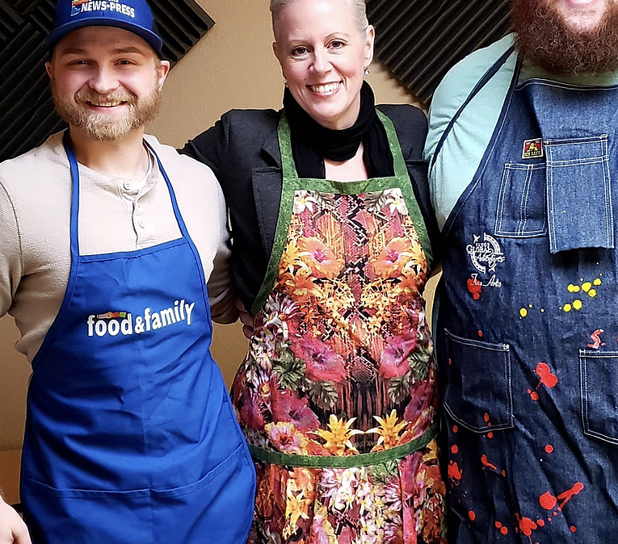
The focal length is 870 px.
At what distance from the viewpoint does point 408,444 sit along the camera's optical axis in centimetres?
171

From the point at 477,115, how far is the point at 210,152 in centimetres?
55

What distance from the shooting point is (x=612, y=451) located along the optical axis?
1.47m

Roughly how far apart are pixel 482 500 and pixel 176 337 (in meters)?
0.65

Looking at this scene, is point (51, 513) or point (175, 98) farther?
point (175, 98)

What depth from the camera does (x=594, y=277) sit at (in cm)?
147

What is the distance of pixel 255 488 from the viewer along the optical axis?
1.69 meters

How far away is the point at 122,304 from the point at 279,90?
119cm

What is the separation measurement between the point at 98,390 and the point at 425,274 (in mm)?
661

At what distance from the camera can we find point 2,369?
105 inches

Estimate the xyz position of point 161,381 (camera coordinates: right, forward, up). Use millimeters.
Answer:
(-255, 1529, -190)

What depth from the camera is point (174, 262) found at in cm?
156

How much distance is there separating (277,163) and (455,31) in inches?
40.7

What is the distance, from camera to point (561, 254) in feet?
4.91

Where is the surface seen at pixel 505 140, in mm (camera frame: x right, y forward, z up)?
(369, 1612, 249)

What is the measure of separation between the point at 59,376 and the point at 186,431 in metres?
0.23

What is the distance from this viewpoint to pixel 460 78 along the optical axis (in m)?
1.77

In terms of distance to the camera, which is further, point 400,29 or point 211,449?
point 400,29

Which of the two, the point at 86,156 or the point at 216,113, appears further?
the point at 216,113

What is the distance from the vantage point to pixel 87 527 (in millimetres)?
1502

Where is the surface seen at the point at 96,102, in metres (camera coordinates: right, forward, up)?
(-0.37, 1.53, 0.29)
